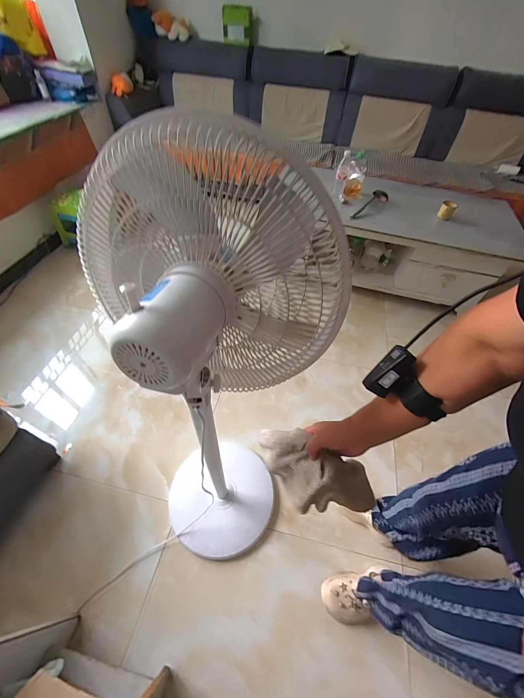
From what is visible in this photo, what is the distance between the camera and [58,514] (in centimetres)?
97.0

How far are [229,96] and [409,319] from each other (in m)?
2.052

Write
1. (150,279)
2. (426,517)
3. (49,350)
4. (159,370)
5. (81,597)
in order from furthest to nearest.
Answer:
(49,350) > (81,597) > (426,517) > (150,279) > (159,370)

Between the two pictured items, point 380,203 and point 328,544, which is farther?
point 380,203

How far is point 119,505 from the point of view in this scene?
992 mm

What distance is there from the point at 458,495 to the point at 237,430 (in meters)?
0.841

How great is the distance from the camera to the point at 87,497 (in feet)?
3.292

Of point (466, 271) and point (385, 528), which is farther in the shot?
point (466, 271)

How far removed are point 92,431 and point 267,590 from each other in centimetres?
86.7

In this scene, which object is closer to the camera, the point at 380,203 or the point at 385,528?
the point at 385,528

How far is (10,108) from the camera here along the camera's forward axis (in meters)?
1.684

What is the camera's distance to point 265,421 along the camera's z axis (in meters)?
1.253

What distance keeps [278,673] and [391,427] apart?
0.870 metres

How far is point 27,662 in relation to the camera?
24.47 inches

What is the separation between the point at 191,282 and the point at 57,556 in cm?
112.0

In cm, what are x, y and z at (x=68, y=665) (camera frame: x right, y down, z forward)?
(-45.5, 74.9, 64.5)

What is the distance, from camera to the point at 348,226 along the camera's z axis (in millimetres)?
1460

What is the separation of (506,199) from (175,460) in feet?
9.208

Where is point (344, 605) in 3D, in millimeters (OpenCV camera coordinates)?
(243, 757, 799)

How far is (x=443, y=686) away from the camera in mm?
741

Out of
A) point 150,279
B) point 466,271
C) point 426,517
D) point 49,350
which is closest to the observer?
point 150,279

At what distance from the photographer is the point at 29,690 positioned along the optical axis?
0.520m

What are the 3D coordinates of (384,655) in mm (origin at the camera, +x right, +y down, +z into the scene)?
(355, 890, 784)
